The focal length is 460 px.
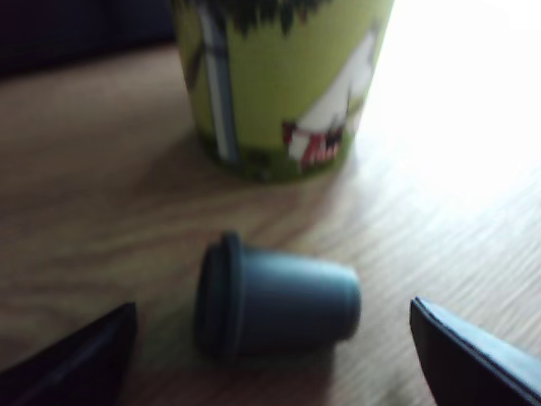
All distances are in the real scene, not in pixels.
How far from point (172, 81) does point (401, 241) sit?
0.477ft

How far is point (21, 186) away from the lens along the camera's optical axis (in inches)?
7.23

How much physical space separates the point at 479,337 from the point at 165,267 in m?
0.097

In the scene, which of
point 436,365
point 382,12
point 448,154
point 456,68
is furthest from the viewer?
point 456,68

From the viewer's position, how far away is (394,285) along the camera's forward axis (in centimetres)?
15.3

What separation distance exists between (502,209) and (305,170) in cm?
7.5

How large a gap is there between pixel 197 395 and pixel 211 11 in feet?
0.365

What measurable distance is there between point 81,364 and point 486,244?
0.446 ft

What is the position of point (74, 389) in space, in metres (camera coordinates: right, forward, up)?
(-0.042, 0.096, -0.040)

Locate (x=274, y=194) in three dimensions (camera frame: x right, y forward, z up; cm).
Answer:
(0.1, 18.3, 0.3)

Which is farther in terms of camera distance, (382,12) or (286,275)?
(382,12)

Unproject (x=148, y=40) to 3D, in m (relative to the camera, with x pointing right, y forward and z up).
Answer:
(-0.069, 0.262, 0.093)

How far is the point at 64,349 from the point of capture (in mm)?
100

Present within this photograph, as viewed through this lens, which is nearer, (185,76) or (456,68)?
(185,76)

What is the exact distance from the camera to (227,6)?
13.5cm

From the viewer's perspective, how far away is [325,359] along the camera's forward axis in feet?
0.442

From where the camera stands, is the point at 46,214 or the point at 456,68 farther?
the point at 456,68

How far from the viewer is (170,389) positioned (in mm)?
127

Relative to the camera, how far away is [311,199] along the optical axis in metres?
0.181

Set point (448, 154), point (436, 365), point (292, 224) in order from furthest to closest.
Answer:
point (448, 154)
point (292, 224)
point (436, 365)

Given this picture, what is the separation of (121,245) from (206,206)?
35mm

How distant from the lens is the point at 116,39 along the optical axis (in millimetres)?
260

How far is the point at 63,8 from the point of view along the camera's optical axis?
0.285m
